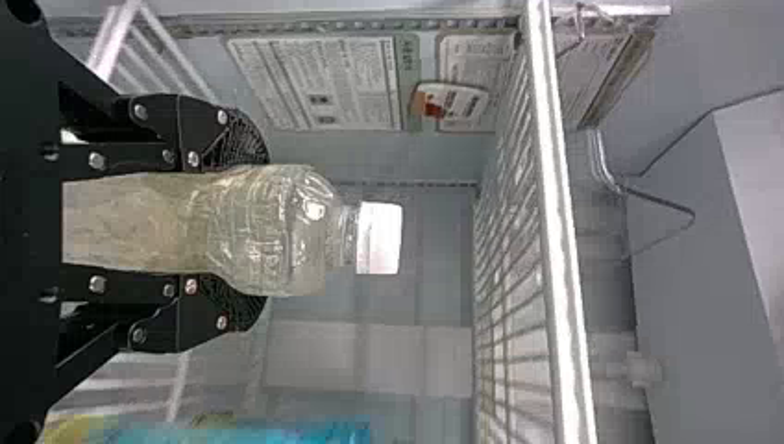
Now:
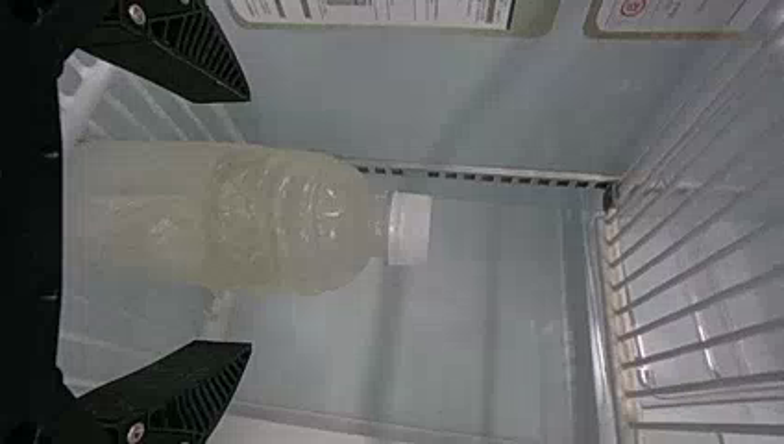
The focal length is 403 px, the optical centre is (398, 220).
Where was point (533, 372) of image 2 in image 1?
[439, 287]
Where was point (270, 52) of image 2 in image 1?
[290, 139]
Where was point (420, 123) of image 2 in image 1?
[369, 162]
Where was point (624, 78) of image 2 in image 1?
[461, 144]
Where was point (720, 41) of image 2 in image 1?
[492, 133]
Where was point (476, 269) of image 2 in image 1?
[409, 235]
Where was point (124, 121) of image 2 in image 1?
hidden
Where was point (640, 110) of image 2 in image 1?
[475, 154]
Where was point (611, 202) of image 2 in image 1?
[477, 195]
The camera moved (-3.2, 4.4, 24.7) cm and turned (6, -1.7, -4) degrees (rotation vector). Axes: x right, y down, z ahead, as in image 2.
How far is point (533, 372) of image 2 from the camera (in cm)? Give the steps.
Same point in image 1: (439, 287)
Lens distortion: small
With the camera's turn undone = (439, 287) rotated by (-6, 1.7, 4) degrees = (446, 335)
Parallax in x = 446 - 533 = -87 px
Pixels from centre = 446 - 398 = 48 px
Depth = (focal length · move right - pixels from centre · move ahead) / parallax = (403 · (-3.2) - 48 · 24.7) / (-87) = (-1289.6 - 1185.6) / (-87) = -2475.2 / (-87) = 28.5 cm
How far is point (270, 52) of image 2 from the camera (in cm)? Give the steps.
Same point in image 1: (290, 139)
Lens distortion: small
With the camera's turn undone = (290, 139) rotated by (-6, 1.7, 4) degrees = (309, 176)
Parallax in y = 176 - 52 = 124 px
Pixels from centre = 176 - 220 = -44 px
Depth = (focal length · move down - pixels from centre · move ahead) / parallax = (403 · 4.4 - (-44) · 24.7) / 124 = (1773.2 - (-1086.8)) / 124 = 2860 / 124 = 23.1 cm
